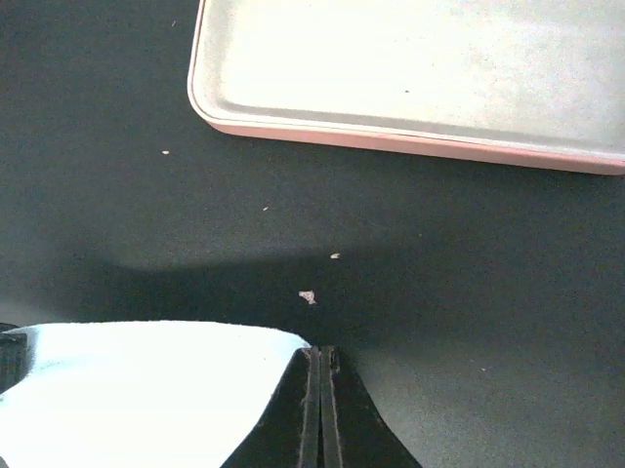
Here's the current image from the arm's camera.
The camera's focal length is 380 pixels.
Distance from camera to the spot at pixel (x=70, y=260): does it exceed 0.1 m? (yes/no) Yes
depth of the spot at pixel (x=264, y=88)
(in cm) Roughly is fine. 14 cm
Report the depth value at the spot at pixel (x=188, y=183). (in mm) 151 mm
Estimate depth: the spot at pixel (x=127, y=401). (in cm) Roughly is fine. 12 cm
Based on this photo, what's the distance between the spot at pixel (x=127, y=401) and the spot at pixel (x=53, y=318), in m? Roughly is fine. 0.06 m
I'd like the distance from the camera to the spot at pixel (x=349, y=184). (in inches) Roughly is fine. 6 in
